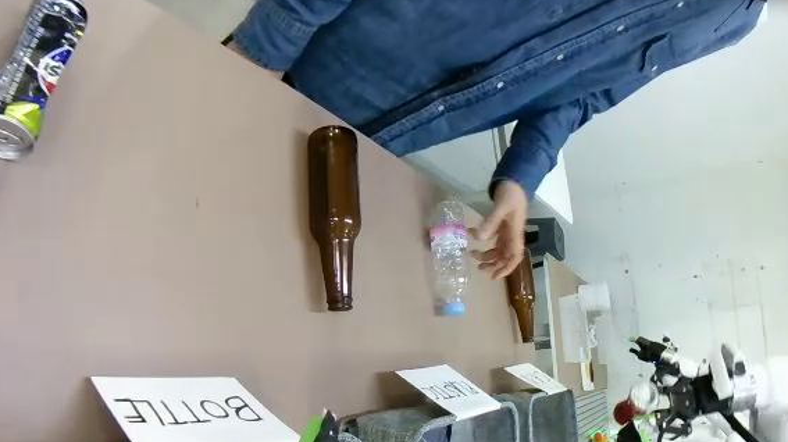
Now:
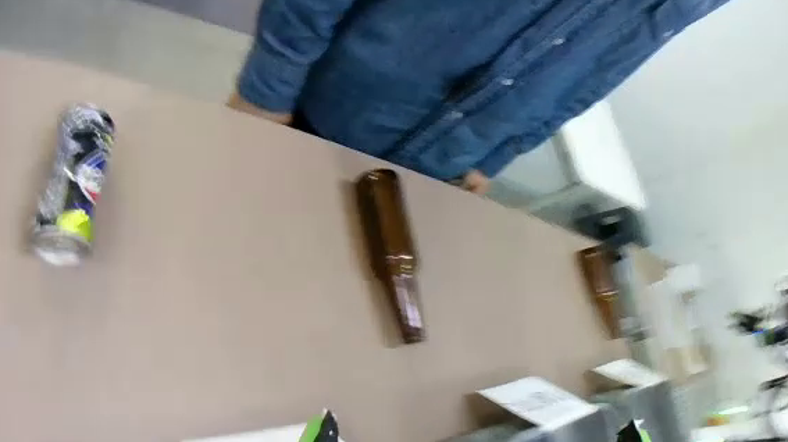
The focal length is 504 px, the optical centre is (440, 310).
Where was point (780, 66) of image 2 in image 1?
[733, 115]
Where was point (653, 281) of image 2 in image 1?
[565, 294]
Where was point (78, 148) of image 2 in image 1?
[45, 35]
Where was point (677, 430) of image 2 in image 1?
[575, 441]
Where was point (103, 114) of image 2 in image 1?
[79, 7]
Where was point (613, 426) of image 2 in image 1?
[518, 426]
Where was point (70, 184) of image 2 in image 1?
[28, 73]
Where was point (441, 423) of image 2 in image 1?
[353, 397]
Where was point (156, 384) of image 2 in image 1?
[73, 309]
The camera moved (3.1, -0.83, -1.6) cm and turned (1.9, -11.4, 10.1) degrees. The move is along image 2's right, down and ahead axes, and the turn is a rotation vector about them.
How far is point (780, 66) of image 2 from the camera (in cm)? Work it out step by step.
Match in image 1: (733, 115)
Lens distortion: too large to triangulate
Depth by eye ≈ 229.9 cm
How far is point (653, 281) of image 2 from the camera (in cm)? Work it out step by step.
Match in image 1: (565, 294)
Lens distortion: too large to triangulate
Depth by eye ≈ 215.0 cm
